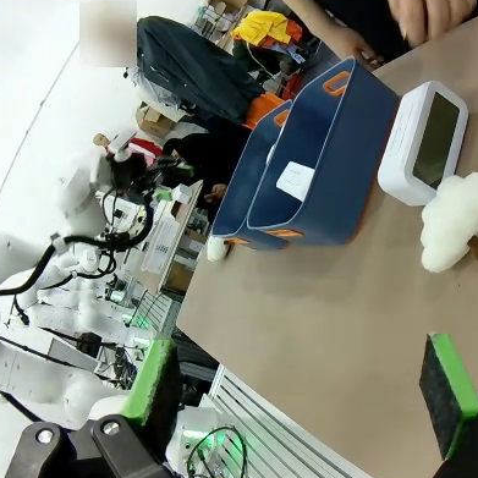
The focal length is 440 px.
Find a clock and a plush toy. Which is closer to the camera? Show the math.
Clock: pixel (428, 130), depth ≈ 45.6 cm
Plush toy: pixel (455, 216), depth ≈ 40.0 cm
Depths: 40.0 < 45.6
Answer: plush toy
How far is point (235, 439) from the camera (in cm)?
96.4
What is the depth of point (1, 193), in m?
4.040
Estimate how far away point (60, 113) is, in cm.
450.4
